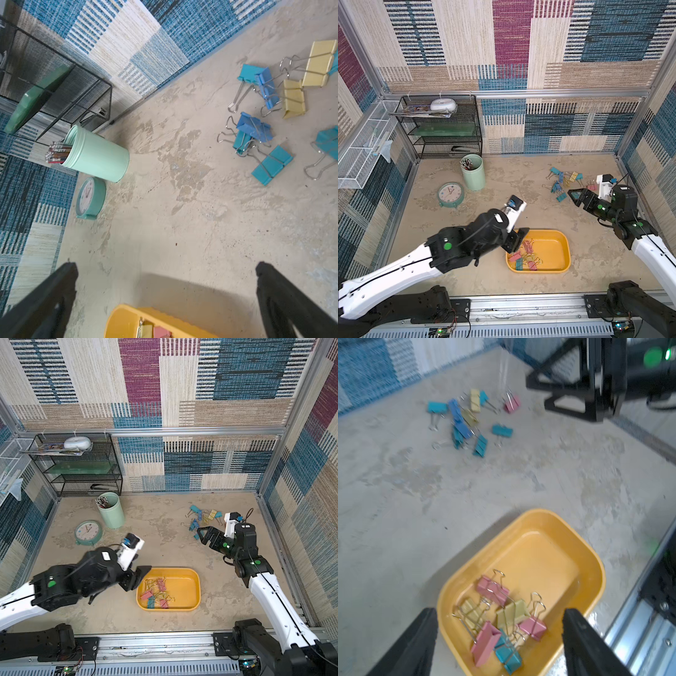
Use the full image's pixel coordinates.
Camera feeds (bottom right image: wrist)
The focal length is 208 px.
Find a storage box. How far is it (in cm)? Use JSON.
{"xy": [539, 551], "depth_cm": 38.2}
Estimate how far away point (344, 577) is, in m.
0.340
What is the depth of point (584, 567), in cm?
35.6
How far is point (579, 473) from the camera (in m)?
0.475
